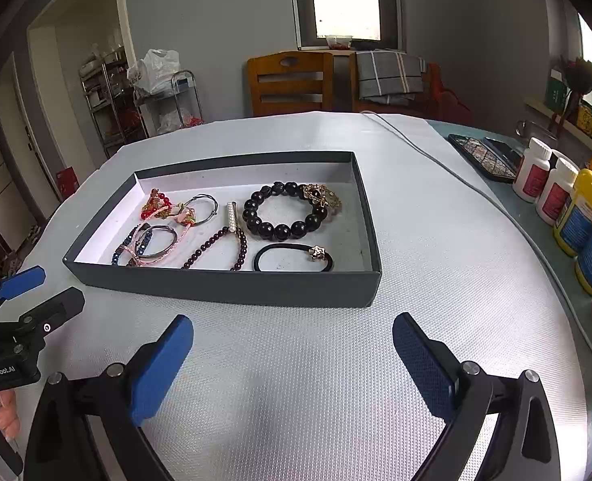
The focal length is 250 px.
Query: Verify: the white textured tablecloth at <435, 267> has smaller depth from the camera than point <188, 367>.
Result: no
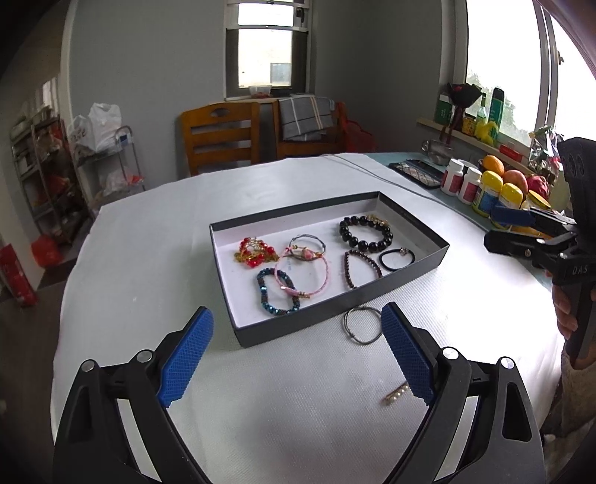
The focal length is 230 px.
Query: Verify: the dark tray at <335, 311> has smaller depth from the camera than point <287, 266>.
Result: yes
